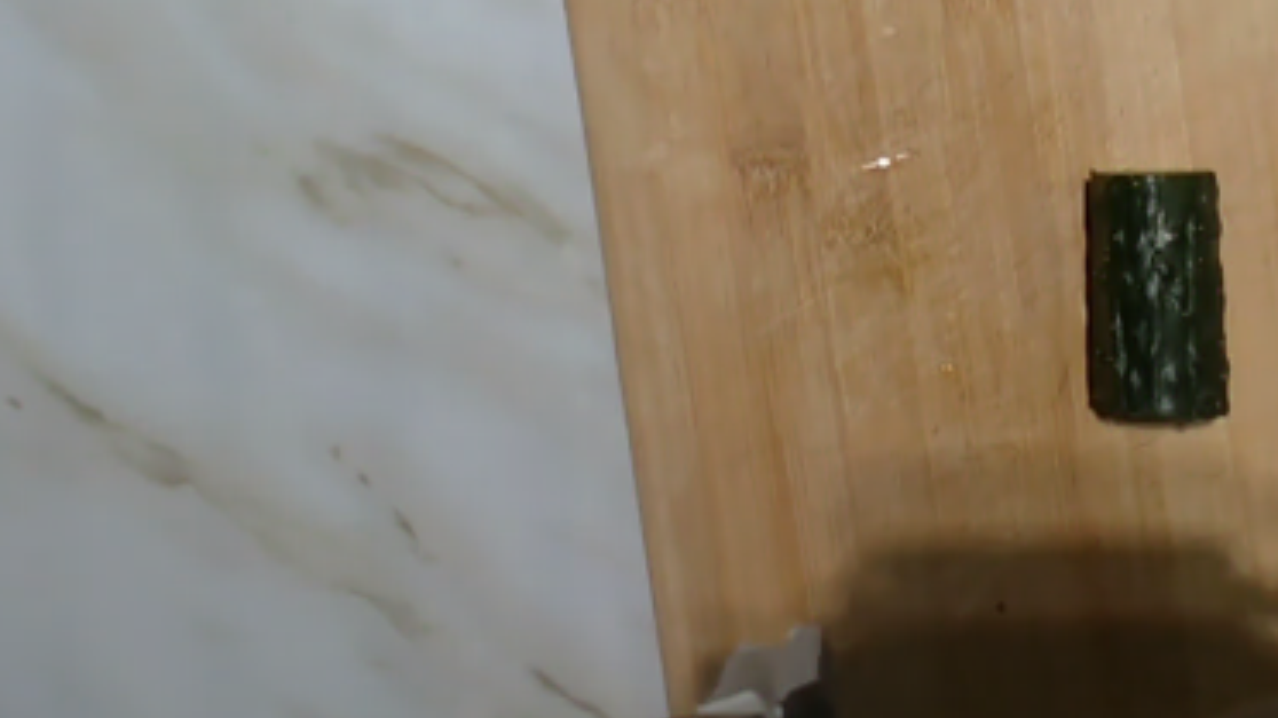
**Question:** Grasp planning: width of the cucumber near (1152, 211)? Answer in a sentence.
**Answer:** The breadth of the cucumber near (1152, 211) is about 3.3 centimeters.

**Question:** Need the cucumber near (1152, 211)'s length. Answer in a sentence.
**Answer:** Physically, the cucumber near (1152, 211) is about 6.0 centimeters in length.

